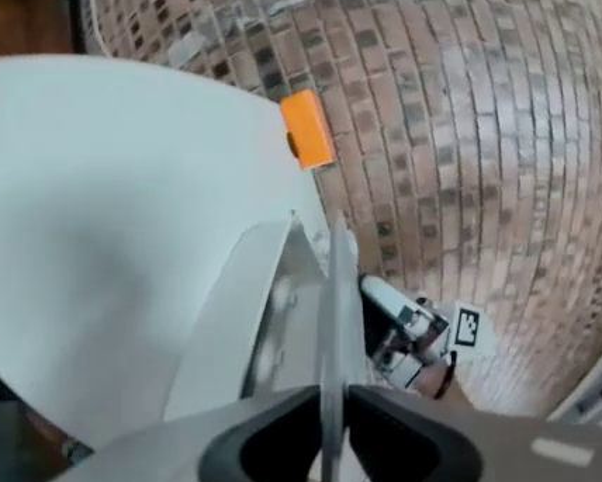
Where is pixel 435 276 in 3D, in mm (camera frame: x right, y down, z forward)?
(427, 99, 591)

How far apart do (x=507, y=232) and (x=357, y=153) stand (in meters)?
0.496

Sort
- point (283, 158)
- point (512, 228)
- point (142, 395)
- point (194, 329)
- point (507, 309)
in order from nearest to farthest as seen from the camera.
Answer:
point (142, 395)
point (194, 329)
point (283, 158)
point (512, 228)
point (507, 309)

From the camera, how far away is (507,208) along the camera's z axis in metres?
0.452

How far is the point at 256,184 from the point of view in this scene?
284mm

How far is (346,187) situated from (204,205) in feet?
1.445

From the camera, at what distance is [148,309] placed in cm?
11.9

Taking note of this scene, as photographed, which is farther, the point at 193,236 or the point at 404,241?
the point at 404,241

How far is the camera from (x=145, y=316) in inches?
4.57

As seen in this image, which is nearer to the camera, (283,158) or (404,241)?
(283,158)

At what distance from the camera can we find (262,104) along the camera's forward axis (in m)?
0.355

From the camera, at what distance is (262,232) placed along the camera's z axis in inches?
8.57

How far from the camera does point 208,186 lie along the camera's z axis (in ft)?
0.659

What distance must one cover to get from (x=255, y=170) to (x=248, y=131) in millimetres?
60

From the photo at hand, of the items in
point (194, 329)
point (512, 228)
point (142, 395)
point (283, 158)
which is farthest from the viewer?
point (512, 228)

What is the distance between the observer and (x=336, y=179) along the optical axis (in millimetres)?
561

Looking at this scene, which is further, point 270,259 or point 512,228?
point 512,228

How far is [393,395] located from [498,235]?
0.688 m

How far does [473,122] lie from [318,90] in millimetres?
383

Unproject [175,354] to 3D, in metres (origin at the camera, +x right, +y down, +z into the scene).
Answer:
(-0.092, 0.077, 0.126)

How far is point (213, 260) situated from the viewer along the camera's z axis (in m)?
0.185

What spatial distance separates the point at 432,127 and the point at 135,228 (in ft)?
1.955

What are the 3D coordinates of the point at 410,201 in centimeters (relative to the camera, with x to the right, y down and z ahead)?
(28.8, -11.4, 53.3)
